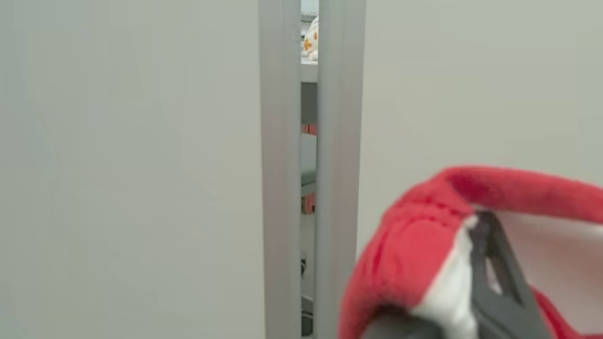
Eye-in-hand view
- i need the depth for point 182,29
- It's 0.424 m away.
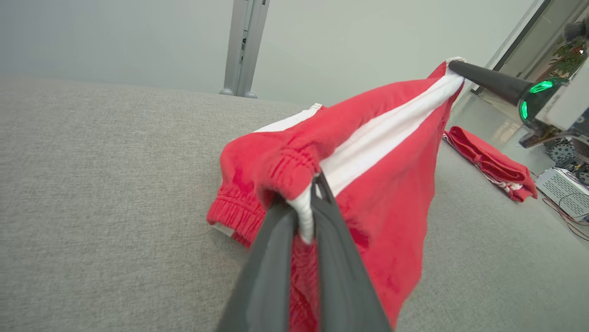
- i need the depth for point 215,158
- It's 0.225 m away.
